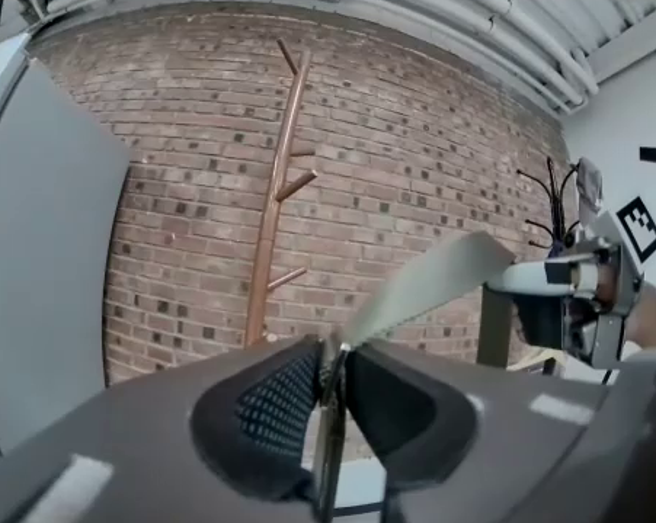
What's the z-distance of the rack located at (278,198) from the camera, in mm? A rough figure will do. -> 393 mm.
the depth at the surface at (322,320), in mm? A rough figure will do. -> 761 mm.
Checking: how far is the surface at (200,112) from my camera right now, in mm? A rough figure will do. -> 663 mm.
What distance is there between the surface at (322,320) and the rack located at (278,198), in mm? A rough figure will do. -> 496 mm.
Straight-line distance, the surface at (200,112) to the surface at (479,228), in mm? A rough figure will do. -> 1291 mm.
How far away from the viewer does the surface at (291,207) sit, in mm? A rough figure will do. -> 734 mm.
